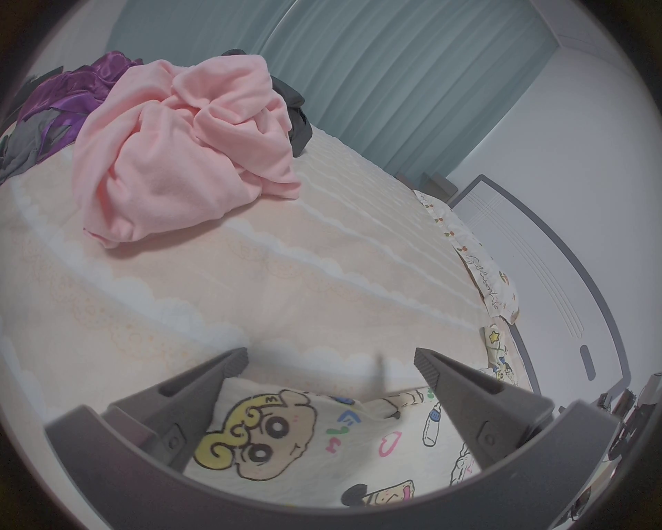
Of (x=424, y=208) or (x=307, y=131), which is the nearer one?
(x=307, y=131)

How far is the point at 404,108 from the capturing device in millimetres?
904

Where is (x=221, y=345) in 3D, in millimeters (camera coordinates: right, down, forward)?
(-51, 38, 73)

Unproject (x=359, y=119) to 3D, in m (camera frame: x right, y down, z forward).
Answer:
(0.197, -0.956, 0.971)

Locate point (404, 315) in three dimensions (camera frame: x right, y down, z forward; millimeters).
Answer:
(76, 51, 170)

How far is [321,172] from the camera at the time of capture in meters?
0.308

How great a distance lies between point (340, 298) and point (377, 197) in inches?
13.81

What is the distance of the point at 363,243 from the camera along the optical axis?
0.214 meters

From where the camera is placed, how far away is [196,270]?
0.283 ft

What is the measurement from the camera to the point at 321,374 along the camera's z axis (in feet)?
0.297

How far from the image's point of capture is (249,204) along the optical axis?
144 mm

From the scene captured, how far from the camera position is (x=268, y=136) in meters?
0.114

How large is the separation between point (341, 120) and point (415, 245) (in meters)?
1.117

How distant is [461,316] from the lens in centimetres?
26.2

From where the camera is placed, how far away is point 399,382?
0.112 meters

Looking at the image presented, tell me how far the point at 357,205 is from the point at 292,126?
181 mm

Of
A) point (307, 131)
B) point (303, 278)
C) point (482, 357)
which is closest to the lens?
point (303, 278)

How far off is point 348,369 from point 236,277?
0.288ft

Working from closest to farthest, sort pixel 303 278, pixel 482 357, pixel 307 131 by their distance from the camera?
pixel 303 278
pixel 482 357
pixel 307 131

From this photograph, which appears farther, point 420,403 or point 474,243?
point 474,243

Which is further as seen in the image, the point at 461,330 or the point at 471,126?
the point at 471,126

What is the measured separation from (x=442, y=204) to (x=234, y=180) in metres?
0.940

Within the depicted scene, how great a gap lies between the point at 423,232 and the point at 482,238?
71.4 centimetres
